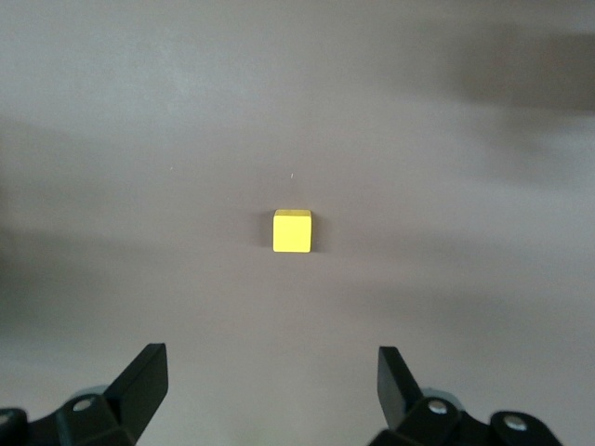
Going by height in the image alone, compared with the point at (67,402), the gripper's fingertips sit higher.
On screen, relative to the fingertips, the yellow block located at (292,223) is higher.
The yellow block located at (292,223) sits 12 in from the gripper's fingertips.
